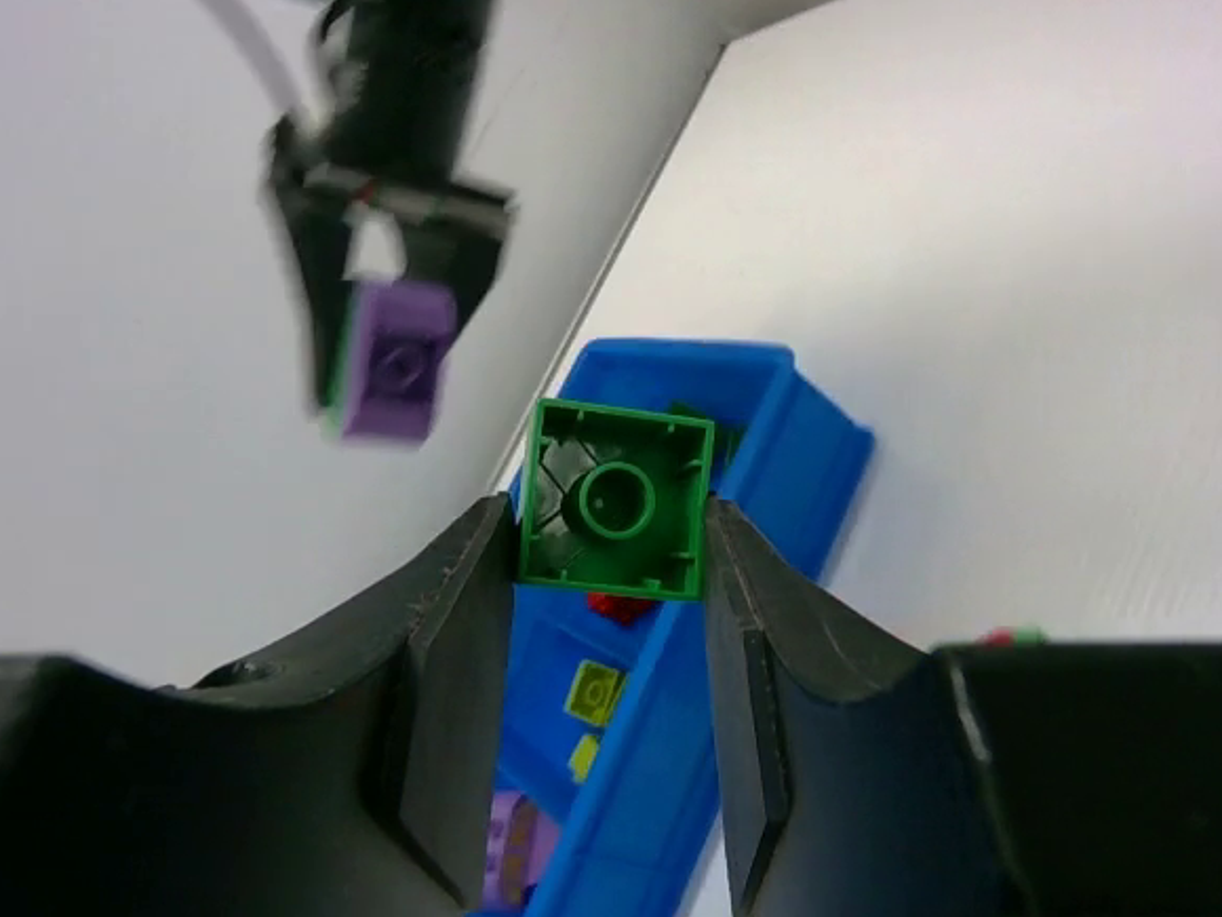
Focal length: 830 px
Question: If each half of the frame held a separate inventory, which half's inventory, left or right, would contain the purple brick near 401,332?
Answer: left

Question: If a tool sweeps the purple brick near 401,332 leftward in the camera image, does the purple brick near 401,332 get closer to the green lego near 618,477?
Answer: no

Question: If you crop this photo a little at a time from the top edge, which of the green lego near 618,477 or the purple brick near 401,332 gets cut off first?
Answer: the purple brick

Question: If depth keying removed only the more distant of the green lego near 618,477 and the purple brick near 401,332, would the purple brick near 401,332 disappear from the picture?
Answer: yes

